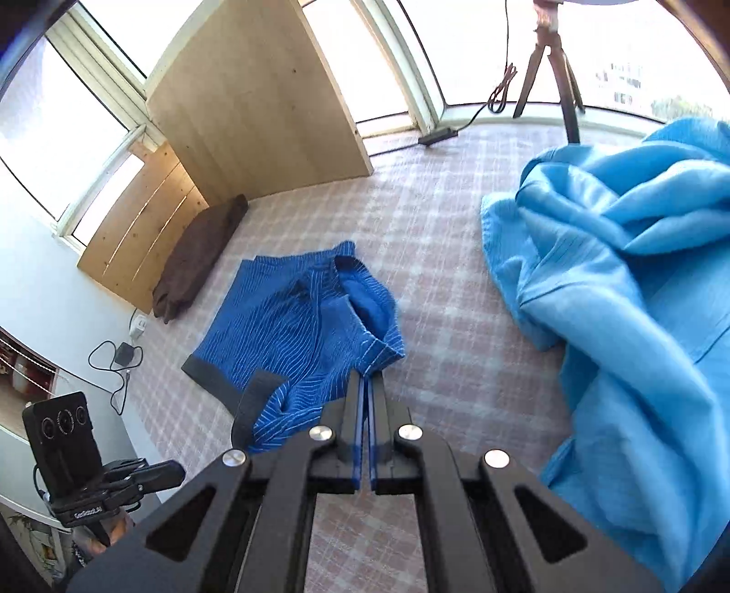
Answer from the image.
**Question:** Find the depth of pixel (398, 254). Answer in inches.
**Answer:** 12.2 in

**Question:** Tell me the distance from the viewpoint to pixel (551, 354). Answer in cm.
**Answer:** 18.8 cm

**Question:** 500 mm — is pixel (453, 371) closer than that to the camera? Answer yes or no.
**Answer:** yes

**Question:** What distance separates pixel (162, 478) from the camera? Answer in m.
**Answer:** 0.138 m

